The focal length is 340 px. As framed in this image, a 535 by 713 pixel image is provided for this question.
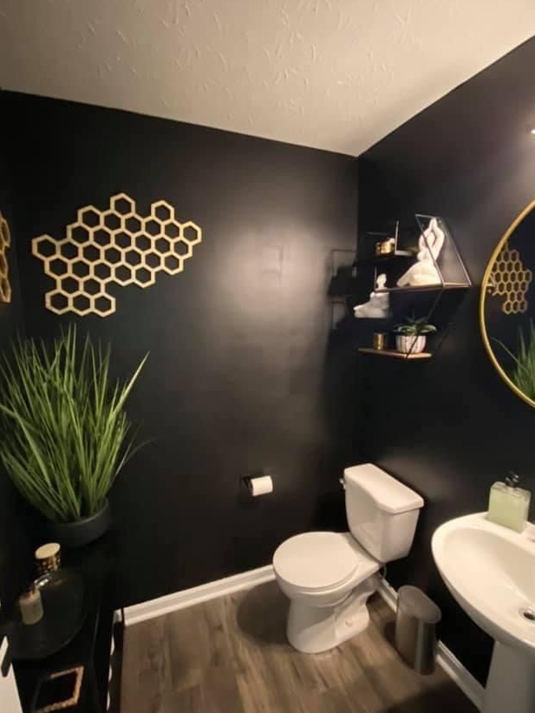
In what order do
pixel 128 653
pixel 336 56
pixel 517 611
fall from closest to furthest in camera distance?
pixel 517 611 < pixel 336 56 < pixel 128 653

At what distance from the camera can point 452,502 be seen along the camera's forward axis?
4.69ft

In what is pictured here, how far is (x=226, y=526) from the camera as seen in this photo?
1.91 metres

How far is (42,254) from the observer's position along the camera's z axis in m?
1.48

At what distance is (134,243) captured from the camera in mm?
1584

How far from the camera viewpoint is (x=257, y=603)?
1.86m

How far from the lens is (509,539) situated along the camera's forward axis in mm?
1085

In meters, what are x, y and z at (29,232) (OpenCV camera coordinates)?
(-0.97, -0.50, 1.46)

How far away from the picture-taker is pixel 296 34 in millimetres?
1095

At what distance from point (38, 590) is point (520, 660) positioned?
4.82ft

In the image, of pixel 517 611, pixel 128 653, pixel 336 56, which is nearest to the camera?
pixel 517 611

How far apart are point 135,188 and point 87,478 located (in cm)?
124

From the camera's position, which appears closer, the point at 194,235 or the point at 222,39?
the point at 222,39

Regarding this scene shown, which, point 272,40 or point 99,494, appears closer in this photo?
point 272,40

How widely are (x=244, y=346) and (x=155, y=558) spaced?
3.93ft

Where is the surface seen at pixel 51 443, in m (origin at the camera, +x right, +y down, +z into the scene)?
(-0.77, 0.31, 1.25)

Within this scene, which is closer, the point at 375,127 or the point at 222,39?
the point at 222,39

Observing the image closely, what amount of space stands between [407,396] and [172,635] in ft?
5.47

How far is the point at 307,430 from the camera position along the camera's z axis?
6.55ft

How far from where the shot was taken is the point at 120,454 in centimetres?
167

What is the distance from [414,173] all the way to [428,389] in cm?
99

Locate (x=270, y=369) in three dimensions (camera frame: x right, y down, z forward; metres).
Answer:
(0.02, 0.07, 1.88)

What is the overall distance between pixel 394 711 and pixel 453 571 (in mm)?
839
